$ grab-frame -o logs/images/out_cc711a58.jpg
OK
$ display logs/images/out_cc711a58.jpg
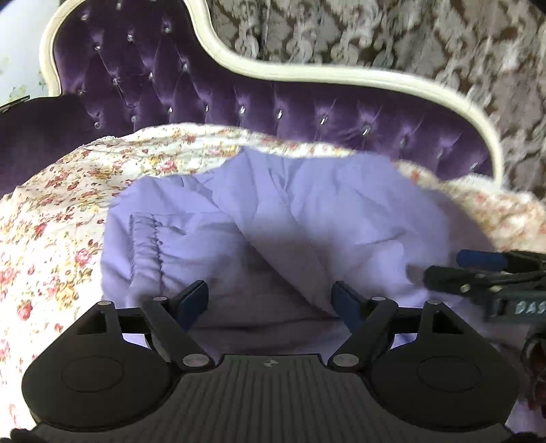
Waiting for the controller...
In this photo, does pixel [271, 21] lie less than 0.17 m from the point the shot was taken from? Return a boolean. False
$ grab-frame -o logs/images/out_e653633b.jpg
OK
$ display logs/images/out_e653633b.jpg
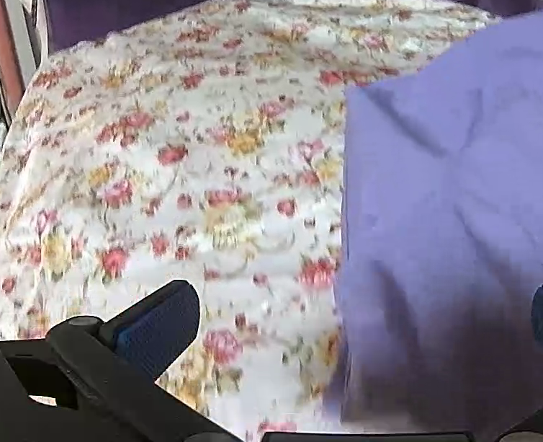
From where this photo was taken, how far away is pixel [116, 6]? Around 0.705 m
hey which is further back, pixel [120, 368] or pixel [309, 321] Pixel [309, 321]
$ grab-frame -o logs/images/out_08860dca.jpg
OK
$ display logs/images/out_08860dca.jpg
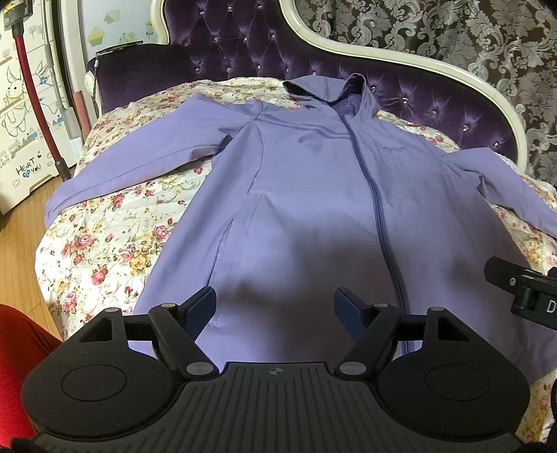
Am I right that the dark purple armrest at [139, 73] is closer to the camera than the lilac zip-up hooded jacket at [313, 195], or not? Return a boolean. False
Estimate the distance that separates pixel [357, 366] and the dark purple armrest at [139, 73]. Around 0.858 m
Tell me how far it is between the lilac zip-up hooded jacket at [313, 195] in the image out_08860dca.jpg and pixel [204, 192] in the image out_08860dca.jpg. Around 0.119 m
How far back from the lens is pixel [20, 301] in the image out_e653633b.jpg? Around 0.325 m
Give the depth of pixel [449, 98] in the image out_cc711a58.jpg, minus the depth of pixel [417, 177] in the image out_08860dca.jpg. 0.073 m
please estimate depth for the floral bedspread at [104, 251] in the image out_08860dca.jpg Around 0.264 m
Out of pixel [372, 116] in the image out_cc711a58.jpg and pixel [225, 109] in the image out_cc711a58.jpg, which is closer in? Pixel [372, 116] in the image out_cc711a58.jpg
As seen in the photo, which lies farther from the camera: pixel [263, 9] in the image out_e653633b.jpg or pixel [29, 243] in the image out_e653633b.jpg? Pixel [263, 9] in the image out_e653633b.jpg
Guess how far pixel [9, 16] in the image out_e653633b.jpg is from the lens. Around 0.805 m
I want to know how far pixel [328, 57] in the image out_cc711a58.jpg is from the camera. Around 0.469 m
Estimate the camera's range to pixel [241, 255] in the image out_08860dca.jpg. Around 0.218 m
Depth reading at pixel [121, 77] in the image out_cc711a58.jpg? Around 0.474 m
